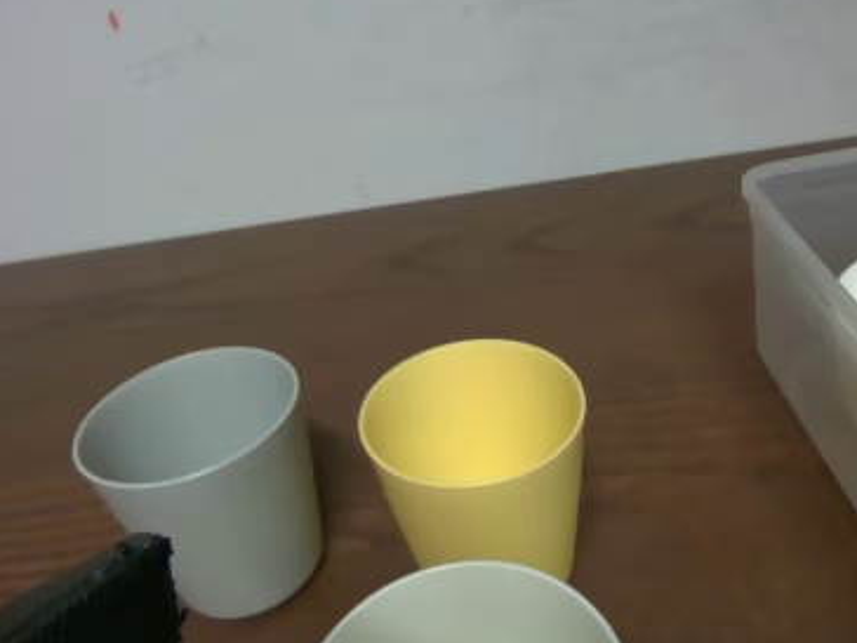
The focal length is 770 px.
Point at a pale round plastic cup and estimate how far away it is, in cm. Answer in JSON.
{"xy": [187, 451], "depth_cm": 30.5}
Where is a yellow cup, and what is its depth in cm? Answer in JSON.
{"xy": [469, 418], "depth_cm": 30.0}
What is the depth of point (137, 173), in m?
0.56
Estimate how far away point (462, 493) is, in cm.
23.1
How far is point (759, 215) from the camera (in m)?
0.33
